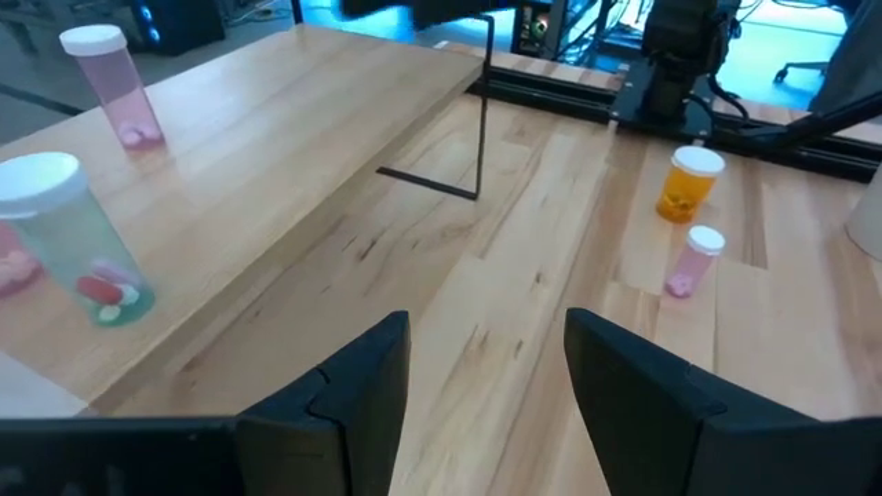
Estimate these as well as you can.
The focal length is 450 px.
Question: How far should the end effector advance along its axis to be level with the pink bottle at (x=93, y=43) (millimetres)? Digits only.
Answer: 147

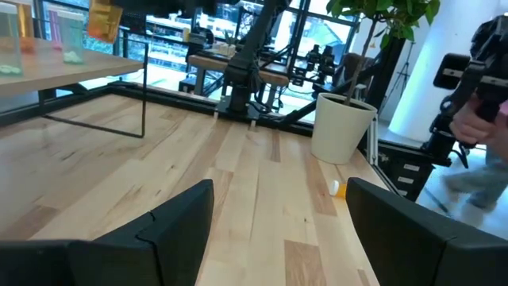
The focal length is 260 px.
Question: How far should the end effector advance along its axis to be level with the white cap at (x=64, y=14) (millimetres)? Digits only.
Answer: 253

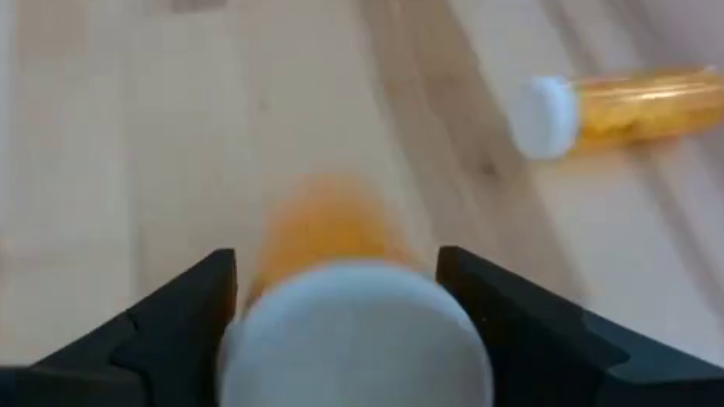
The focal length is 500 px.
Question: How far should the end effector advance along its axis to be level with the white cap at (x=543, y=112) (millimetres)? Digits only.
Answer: 53

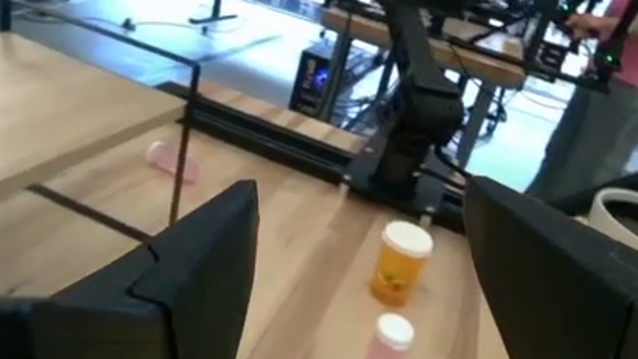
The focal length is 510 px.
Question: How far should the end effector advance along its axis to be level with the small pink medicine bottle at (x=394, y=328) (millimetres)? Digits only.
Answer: 181

